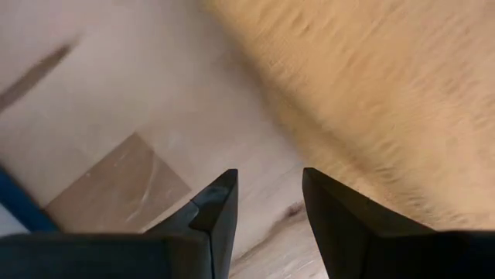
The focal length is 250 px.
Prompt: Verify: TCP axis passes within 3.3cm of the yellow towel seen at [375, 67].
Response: No

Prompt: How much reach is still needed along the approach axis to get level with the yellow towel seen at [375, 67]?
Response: 3.5cm along the approach axis.

